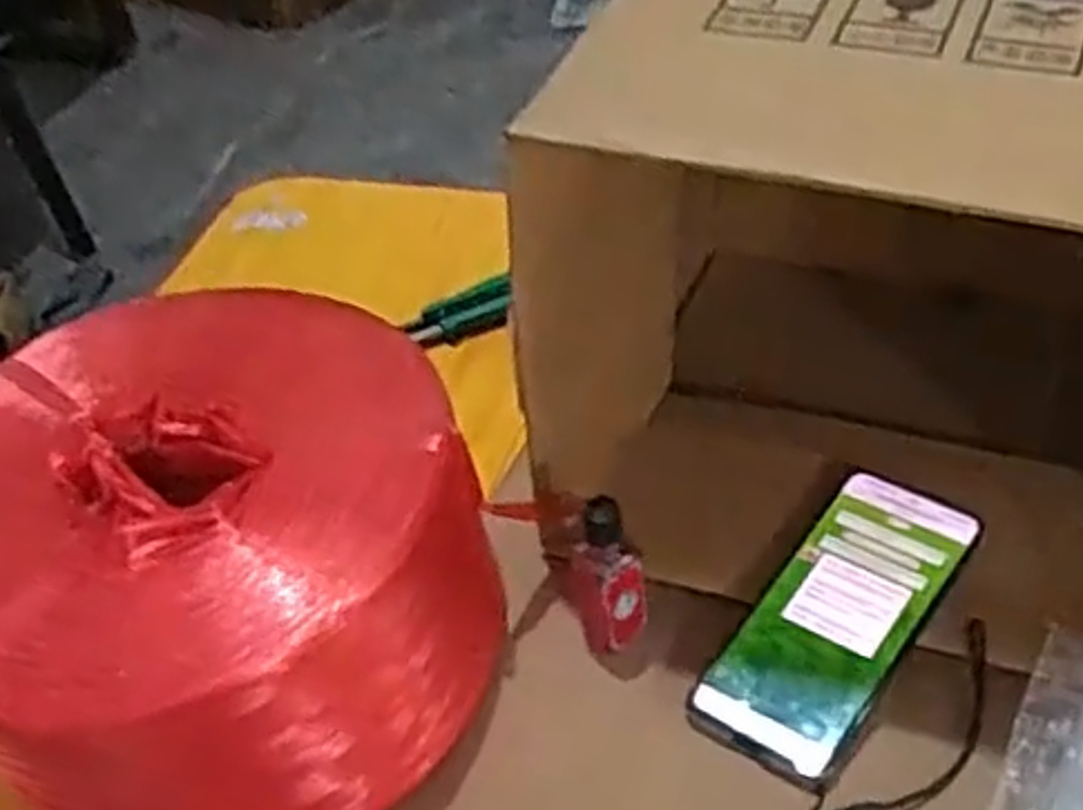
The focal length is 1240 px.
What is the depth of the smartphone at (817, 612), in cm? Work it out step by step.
Opposite edges: (910, 488), (750, 758)
True size across the view: about 15.1 cm
Size in pixels = sqrt((910 - 750)^2 + (758 - 488)^2) = 314 px
Distance = focal length * true size / size in pixels = 1240 * 15.1 / 314 = 59.6 cm
